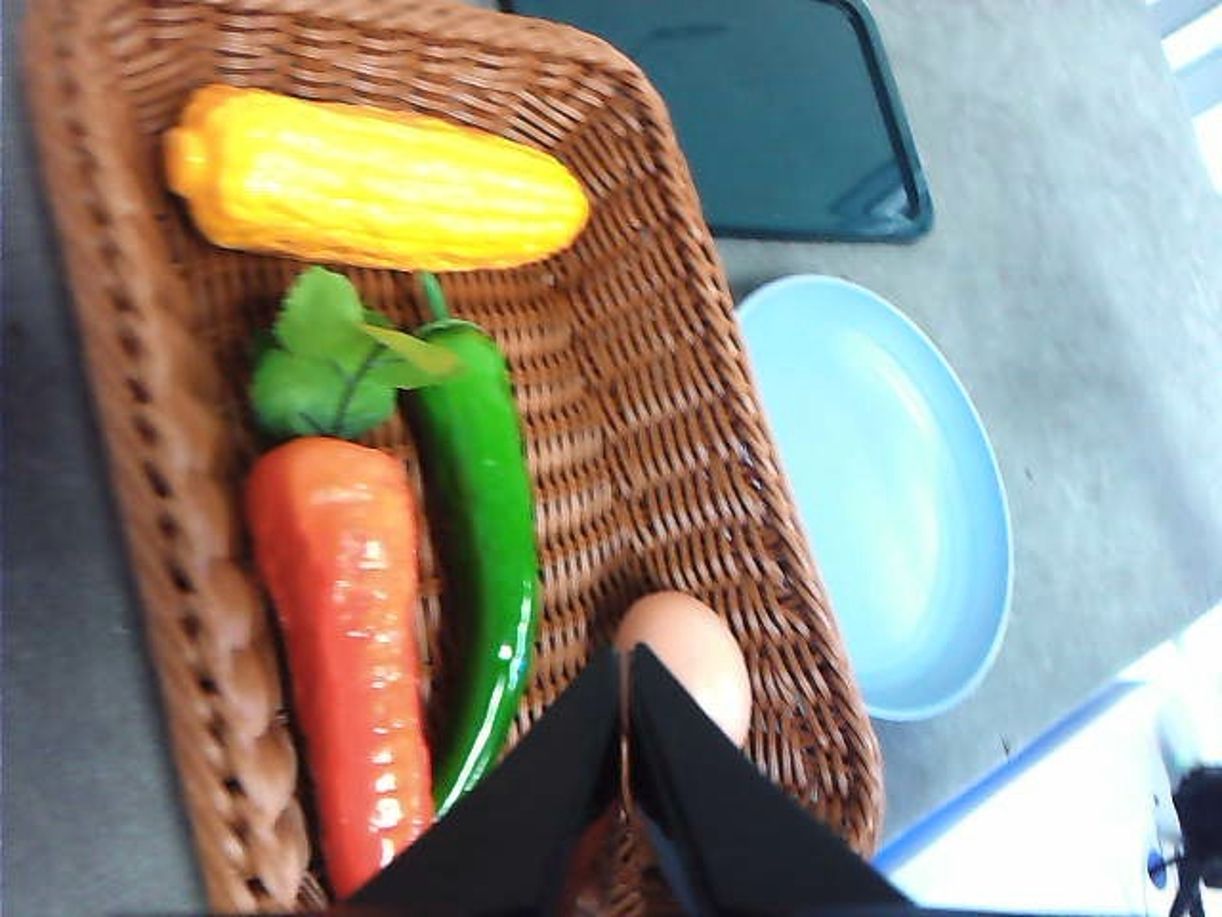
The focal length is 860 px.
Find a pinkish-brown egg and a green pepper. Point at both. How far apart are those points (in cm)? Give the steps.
Pinkish-brown egg: at (692, 652), depth ≈ 27.9 cm
Green pepper: at (482, 545), depth ≈ 25.6 cm
Difference in the image plane ≈ 7.3 cm
Depth difference = 27.9 − 25.6 = 2.3 cm
Straight-line distance = √(difference in the image plane² + depth difference²) = √(7.3² + 2.3²) = 7.7 cm
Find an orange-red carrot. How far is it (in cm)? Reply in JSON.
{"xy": [346, 633], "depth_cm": 22.1}
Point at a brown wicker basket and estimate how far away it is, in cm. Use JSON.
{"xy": [650, 409], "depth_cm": 31.7}
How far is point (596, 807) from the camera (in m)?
0.089
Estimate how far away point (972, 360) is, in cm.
51.9
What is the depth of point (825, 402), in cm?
42.8
